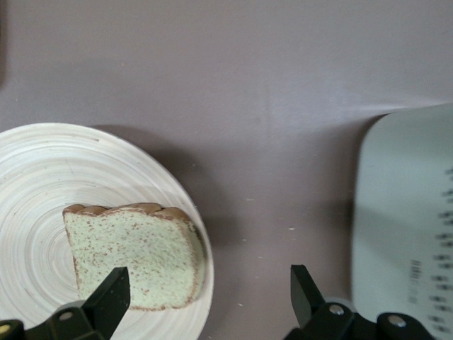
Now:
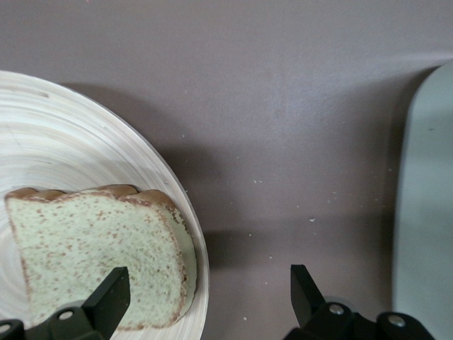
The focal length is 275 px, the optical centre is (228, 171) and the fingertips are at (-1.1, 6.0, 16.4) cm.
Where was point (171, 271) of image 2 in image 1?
[187, 266]
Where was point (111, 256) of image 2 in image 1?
[142, 256]
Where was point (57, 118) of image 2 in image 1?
[103, 155]
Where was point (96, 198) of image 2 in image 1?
[132, 214]
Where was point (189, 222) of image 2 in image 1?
[199, 230]
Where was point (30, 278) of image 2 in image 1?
[79, 272]
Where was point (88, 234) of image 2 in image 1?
[125, 239]
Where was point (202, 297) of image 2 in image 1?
[208, 284]
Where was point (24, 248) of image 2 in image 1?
[76, 249]
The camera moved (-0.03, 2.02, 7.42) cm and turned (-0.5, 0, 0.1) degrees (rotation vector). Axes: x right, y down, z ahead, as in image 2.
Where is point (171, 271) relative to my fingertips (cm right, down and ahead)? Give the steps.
Match in image 1: (187, 266)
Lens distortion: small
Corrected for the turn = (187, 266) rotated by (0.5, 0, -0.1) degrees = (187, 263)
Shift in x = 187 − 171 = 16 px
Pixels from centre = 187 − 228 = -41 px
Depth = (focal length × move right − pixels from centre × move ahead) / shift = (275 × (-0.03) − (-41) × 7.42) / 16 = (-8.25 − (-304.22)) / 16 = 295.97 / 16 = 18.5 cm
Right of the camera = (x − centre x) × depth / focal length = (171 − 228) × 18.5 / 275 = -3.8 cm
Down from the camera = (y − centre y) × depth / focal length = (271 − 171) × 18.5 / 275 = 6.7 cm
From the fingertips = (right, down, depth) − fingertips = (-3.8, 6.7, 18.5) − (-1.1, 6.0, 16.4) = (-2.7, 0.7, 2.1) cm
Would closing now pinch that exact spot? no
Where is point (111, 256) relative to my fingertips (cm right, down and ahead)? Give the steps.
Match in image 1: (142, 256)
Lens distortion: small
Corrected for the turn = (142, 256) rotated by (0.5, 0, -0.1) degrees = (142, 254)
Shift in x = 142 − 111 = 31 px
Pixels from centre = 142 − 228 = -86 px
Depth = (focal length × move right − pixels from centre × move ahead) / shift = (275 × (-0.03) − (-86) × 7.42) / 31 = (-8.25 − (-638.12)) / 31 = 629.87 / 31 = 20.3 cm
Right of the camera = (x − centre x) × depth / focal length = (111 − 228) × 20.3 / 275 = -8.6 cm
Down from the camera = (y − centre y) × depth / focal length = (256 − 171) × 20.3 / 275 = 6.3 cm
From the fingertips = (right, down, depth) − fingertips = (-8.6, 6.3, 20.3) − (-1.1, 6.0, 16.4) = (-7.5, 0.3, 3.9) cm
Would closing now pinch that exact spot? no
